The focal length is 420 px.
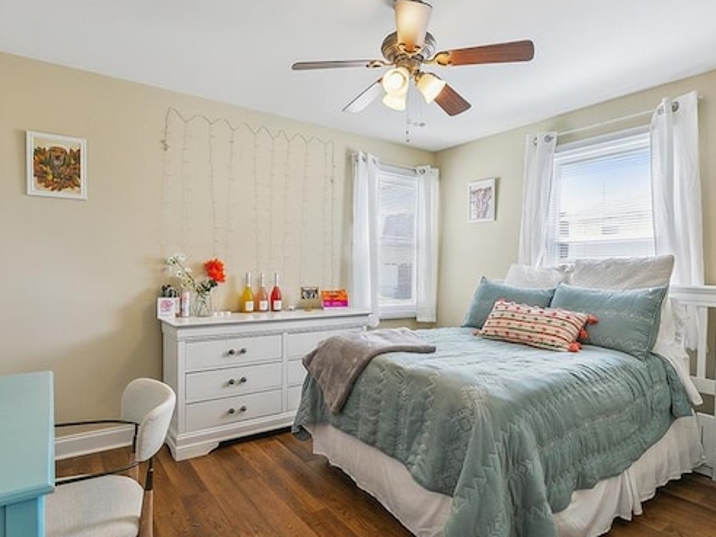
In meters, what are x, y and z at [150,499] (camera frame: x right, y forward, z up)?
(-0.69, 1.40, -0.77)

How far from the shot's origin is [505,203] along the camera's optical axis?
394 cm

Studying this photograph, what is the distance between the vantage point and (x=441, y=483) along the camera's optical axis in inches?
68.2

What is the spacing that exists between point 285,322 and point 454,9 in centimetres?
227

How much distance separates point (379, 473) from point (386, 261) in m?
2.49

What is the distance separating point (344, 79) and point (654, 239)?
244 centimetres

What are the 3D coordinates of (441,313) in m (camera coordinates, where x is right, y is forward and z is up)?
(0.91, 4.58, -0.48)

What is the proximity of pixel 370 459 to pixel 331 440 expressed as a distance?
0.40m

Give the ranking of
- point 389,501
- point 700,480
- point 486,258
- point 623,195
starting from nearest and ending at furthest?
point 389,501 → point 700,480 → point 623,195 → point 486,258

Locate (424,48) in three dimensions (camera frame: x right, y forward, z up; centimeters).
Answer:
(32, 198, 107)

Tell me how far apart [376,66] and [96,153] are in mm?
2034

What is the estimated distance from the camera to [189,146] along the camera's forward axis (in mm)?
3120

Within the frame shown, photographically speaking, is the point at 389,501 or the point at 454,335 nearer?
the point at 389,501

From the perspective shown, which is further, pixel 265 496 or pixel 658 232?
pixel 658 232

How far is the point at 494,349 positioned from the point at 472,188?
222cm

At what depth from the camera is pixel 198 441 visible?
2.78 metres

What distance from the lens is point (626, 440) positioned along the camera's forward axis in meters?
2.09

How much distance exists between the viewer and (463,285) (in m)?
4.34

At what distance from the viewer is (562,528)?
1.81 meters

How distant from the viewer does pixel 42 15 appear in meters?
2.05

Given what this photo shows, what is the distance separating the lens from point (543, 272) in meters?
3.26

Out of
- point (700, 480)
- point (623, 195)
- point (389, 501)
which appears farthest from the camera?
point (623, 195)

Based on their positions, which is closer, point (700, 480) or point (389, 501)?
point (389, 501)
